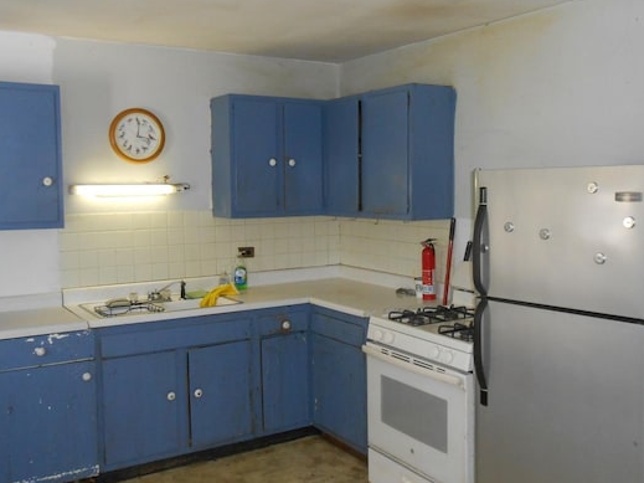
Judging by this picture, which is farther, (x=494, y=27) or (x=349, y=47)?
(x=349, y=47)

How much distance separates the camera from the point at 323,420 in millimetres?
4317

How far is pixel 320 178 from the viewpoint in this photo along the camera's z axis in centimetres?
472

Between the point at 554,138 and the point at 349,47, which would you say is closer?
the point at 554,138

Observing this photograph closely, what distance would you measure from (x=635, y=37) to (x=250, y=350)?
269cm

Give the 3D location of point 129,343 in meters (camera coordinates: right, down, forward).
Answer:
(-1.06, 0.56, 3.83)

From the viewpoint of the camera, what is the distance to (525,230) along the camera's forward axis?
108 inches

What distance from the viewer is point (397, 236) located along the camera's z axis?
15.0 ft

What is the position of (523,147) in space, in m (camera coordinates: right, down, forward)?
(1.07, -0.50, 3.63)

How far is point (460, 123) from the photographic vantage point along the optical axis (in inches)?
158

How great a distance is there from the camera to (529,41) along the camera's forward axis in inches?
140

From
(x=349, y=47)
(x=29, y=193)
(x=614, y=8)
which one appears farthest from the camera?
(x=349, y=47)

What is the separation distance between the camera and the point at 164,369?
394cm

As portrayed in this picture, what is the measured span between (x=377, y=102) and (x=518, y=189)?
1622 millimetres

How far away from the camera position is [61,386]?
3626mm

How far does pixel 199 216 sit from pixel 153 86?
886 mm

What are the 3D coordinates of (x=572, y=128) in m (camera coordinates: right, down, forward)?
(1.23, -0.55, 3.35)

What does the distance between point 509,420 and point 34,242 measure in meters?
2.85

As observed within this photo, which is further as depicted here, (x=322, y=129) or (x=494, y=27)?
(x=322, y=129)

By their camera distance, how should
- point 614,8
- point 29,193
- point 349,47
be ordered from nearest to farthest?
point 614,8, point 29,193, point 349,47

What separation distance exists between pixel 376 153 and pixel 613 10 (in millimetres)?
1571

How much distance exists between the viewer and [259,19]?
3650 mm

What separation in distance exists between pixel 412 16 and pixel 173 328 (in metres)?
2.17
